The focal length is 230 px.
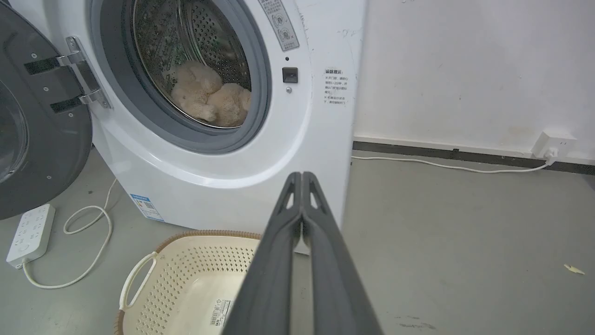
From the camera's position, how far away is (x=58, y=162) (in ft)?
1.473

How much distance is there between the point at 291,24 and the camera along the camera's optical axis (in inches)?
11.31

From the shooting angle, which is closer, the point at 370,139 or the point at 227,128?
the point at 227,128

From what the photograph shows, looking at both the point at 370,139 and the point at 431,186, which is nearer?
the point at 431,186

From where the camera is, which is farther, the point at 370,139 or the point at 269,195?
the point at 370,139

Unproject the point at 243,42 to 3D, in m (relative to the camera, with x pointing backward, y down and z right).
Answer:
(-0.314, -0.169, -0.072)

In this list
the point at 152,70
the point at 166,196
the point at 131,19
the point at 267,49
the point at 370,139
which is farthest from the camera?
the point at 370,139

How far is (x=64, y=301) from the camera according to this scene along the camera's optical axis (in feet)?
1.814

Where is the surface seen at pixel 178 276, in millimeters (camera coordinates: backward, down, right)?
(-537, 269, -278)

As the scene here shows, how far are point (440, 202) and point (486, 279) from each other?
0.832 feet

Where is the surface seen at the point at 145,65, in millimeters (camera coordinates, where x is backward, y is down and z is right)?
(-493, -218, -328)

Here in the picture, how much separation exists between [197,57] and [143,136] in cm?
30.2

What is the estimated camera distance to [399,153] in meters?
0.921

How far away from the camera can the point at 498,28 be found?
1.997 feet

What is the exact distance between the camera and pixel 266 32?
0.993 ft

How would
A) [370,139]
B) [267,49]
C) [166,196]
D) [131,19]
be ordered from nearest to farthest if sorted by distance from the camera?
[267,49], [131,19], [166,196], [370,139]

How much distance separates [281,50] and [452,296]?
643 mm

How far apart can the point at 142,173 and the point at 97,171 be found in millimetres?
653

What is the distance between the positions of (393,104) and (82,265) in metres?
1.112

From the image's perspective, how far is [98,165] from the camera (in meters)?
1.022

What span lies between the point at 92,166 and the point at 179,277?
848 mm

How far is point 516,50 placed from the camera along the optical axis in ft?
2.057

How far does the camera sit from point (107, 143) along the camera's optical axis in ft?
1.716
